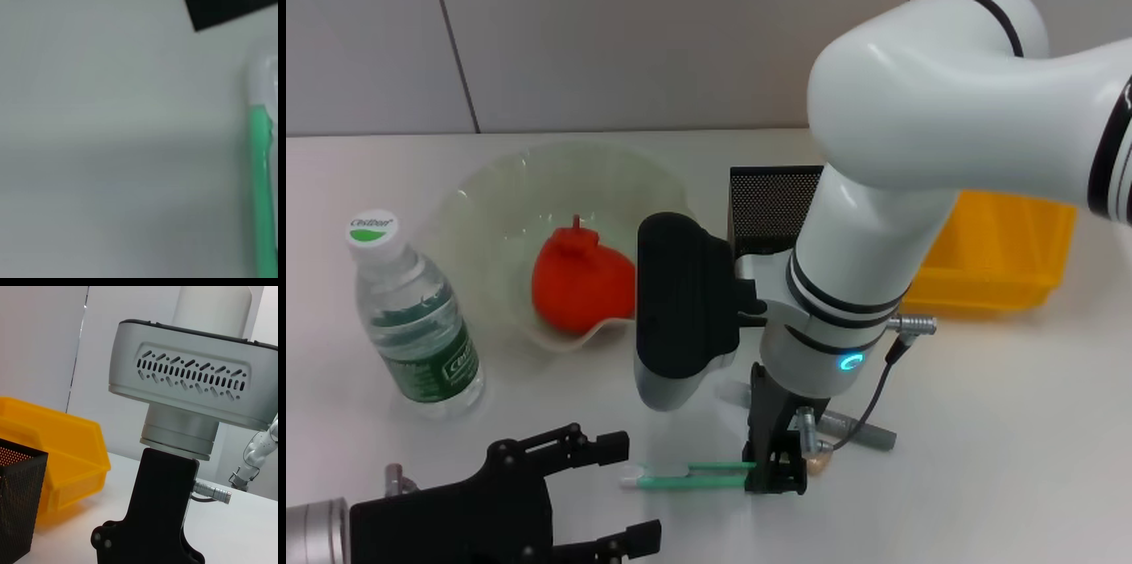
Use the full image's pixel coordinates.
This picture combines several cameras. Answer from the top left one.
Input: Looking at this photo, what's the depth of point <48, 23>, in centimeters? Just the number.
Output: 20
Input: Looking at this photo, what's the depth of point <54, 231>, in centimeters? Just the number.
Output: 20
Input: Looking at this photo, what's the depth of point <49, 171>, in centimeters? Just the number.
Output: 20
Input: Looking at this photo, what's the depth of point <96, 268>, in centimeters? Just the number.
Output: 20
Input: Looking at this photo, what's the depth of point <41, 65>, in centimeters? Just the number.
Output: 20
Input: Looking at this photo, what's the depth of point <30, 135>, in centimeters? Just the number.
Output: 20
